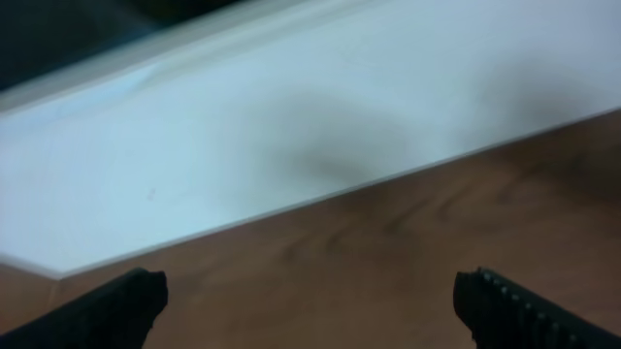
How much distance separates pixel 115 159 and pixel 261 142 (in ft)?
0.69

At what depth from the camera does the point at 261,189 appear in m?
0.58

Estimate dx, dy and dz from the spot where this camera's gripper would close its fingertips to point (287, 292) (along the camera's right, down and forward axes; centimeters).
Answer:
(-4.3, 17.3, 45.7)

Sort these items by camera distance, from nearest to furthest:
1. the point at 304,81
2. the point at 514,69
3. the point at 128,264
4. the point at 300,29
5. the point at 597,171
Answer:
the point at 300,29, the point at 304,81, the point at 514,69, the point at 597,171, the point at 128,264

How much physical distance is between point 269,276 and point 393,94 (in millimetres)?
381

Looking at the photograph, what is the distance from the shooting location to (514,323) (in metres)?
0.07

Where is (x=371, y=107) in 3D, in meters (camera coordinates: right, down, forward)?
(0.085, -0.099, 0.459)

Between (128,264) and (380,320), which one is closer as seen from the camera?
(380,320)

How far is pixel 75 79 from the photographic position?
0.38 meters

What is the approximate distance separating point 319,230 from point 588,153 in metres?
0.50

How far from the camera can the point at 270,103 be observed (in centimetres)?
42.2

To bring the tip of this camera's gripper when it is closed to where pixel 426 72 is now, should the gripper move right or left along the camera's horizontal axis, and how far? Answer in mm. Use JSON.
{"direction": "right", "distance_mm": 156}

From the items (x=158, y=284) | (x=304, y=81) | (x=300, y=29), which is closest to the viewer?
(x=158, y=284)

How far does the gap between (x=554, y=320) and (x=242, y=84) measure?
0.38 m

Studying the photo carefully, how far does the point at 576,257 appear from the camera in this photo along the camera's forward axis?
1.540 feet

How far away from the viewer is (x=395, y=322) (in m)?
0.48

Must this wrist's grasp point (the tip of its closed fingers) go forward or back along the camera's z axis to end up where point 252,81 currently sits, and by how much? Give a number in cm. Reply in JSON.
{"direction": "forward", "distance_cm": 29.6}

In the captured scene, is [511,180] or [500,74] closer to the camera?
[500,74]

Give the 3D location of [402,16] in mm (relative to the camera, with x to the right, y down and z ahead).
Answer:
(102, -180, 357)

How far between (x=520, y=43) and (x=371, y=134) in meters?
0.23

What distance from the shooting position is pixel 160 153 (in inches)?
18.16

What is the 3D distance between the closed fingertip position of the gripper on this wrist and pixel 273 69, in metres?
0.33

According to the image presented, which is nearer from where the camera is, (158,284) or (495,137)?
(158,284)

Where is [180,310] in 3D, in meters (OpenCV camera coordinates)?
(-0.246, 0.253, 0.584)

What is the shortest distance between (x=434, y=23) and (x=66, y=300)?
85.3 centimetres

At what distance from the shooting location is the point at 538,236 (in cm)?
49.9

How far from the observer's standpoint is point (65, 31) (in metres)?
0.35
